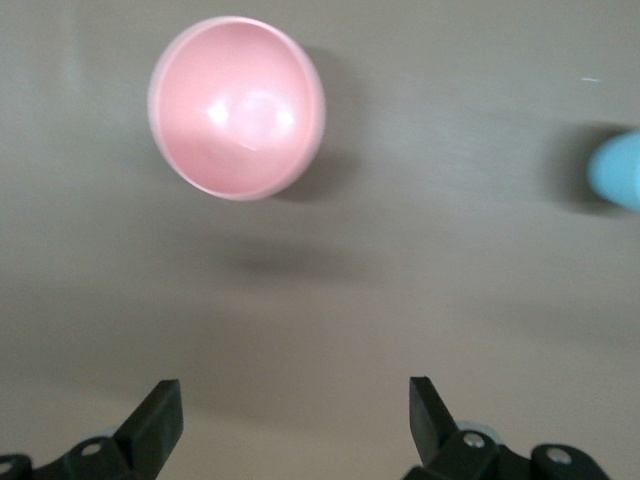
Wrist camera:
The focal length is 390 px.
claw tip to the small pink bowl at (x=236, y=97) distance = 27 cm
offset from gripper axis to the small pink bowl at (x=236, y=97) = 6 cm left / 17 cm up
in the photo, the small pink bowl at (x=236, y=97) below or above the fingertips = above
